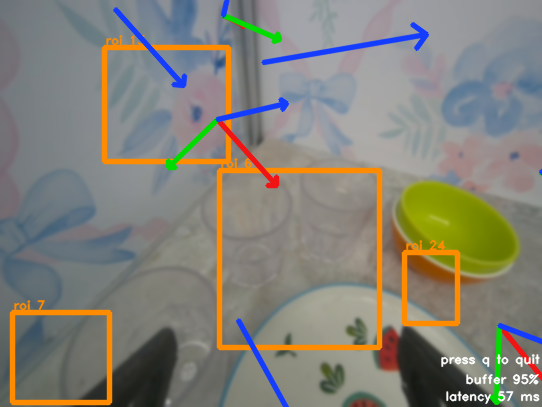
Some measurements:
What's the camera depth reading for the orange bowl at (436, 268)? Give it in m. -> 0.205
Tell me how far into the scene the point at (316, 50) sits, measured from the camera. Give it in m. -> 0.379
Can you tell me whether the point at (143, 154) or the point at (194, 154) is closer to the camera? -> point at (143, 154)
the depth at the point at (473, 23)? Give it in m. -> 0.278
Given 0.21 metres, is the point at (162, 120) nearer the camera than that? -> no
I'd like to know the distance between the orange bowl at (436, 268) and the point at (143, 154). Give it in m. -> 0.358
